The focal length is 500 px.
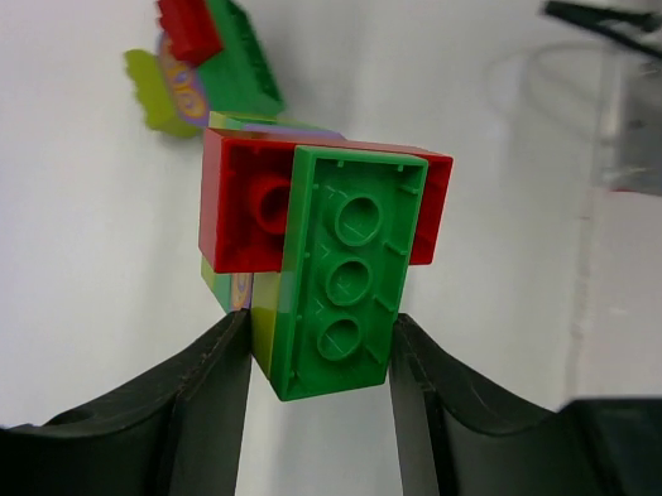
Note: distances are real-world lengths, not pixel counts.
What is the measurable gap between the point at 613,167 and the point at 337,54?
0.182m

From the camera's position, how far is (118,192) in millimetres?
296

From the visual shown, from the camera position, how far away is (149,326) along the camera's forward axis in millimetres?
285

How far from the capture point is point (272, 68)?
0.308 meters

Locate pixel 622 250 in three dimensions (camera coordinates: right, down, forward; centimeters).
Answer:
(17.4, 0.1, 29.1)

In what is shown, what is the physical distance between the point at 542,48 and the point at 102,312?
0.312 m

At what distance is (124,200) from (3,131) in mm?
86

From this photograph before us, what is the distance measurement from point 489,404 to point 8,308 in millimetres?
297

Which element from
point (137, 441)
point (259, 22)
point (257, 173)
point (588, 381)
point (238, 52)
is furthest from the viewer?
point (259, 22)

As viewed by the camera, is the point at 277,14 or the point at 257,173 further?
the point at 277,14

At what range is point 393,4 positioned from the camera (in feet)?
1.031

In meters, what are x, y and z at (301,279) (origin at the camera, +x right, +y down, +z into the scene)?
(-0.007, 0.008, 0.118)

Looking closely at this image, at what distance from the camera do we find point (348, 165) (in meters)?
0.113

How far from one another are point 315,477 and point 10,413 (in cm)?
17.5

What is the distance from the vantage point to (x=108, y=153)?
300 millimetres

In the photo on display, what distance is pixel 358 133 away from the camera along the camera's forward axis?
30.2cm

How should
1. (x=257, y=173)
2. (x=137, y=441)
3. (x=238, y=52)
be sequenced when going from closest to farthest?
(x=137, y=441) < (x=257, y=173) < (x=238, y=52)

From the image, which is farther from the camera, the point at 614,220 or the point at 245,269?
the point at 614,220

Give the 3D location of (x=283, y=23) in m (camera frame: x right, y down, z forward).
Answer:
(-0.029, -0.140, 0.312)

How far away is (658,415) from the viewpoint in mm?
32

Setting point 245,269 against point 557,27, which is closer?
point 245,269

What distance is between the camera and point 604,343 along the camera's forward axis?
11.11 inches

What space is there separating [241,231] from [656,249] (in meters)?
0.278
